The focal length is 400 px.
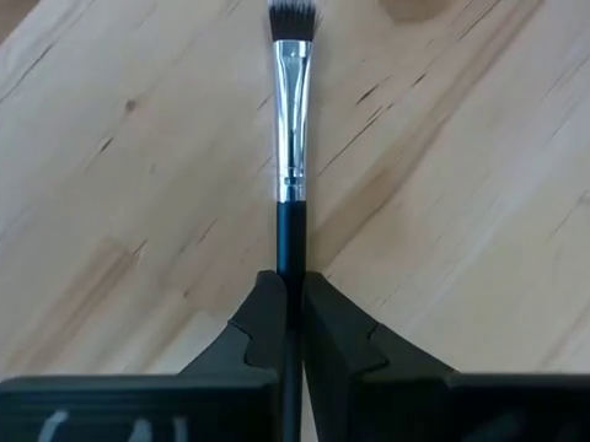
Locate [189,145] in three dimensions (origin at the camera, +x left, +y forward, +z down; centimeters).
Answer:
(2.5, 9.2, -1.8)

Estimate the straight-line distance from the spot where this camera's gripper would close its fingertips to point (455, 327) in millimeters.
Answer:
45

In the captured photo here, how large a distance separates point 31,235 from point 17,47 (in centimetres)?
4.1

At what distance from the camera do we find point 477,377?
0.123 ft

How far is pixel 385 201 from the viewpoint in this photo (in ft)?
0.345

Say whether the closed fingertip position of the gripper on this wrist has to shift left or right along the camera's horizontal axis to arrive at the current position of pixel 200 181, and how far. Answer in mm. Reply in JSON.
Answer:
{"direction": "left", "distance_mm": 23}

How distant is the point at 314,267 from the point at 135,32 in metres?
0.069

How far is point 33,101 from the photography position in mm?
82

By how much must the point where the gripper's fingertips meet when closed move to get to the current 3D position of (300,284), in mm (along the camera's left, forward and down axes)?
(-1, -11, -5)

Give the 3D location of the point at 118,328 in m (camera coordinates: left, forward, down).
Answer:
(0.043, 0.092, 0.026)

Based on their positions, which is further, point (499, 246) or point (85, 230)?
point (499, 246)

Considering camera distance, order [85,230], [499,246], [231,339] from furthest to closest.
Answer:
[499,246], [85,230], [231,339]

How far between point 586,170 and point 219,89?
104 mm

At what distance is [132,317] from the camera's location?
0.093m

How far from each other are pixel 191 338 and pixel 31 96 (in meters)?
0.067

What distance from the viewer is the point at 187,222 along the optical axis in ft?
0.307

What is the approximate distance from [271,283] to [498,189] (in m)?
0.067

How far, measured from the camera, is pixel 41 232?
0.281ft

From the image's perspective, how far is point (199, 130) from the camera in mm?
92

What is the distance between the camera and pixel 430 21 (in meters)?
0.103

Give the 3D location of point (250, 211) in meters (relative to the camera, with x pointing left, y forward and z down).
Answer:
(0.011, 0.097, -0.002)

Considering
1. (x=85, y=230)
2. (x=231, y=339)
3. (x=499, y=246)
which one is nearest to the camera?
(x=231, y=339)

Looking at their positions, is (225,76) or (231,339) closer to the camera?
(231,339)

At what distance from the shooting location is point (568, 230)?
120 millimetres

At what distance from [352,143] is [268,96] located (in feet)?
0.078
